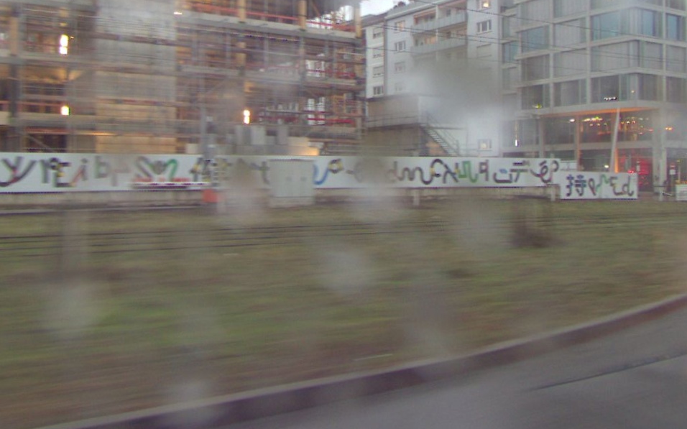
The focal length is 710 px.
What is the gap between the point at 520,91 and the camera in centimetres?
1546

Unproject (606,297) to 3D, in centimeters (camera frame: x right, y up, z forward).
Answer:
(268, -80, 778)

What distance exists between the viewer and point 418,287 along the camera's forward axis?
8.40m

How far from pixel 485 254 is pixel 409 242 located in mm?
2975

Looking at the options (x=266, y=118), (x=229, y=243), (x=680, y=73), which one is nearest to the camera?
(x=229, y=243)

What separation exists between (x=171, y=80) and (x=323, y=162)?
12.1 meters

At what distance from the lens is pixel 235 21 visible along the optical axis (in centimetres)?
5044

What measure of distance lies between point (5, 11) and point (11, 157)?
11.3 m

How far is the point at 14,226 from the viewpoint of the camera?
703 inches

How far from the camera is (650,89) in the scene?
74.5 m

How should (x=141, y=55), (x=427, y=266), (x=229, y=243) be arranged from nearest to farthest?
(x=427, y=266) < (x=229, y=243) < (x=141, y=55)

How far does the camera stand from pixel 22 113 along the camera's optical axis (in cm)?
4175

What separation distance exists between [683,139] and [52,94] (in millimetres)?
56025

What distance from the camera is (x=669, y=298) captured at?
8197 millimetres

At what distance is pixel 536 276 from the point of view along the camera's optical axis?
30.3 feet

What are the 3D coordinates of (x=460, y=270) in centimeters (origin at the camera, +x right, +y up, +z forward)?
(155, -71, 985)

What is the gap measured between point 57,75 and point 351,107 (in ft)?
74.1

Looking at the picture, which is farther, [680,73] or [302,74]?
[680,73]

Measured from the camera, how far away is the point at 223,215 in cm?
2264

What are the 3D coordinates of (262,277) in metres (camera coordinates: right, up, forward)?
(-1.03, -0.76, 8.87)

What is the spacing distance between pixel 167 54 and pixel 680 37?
56.0 m

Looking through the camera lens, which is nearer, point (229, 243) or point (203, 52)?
point (229, 243)
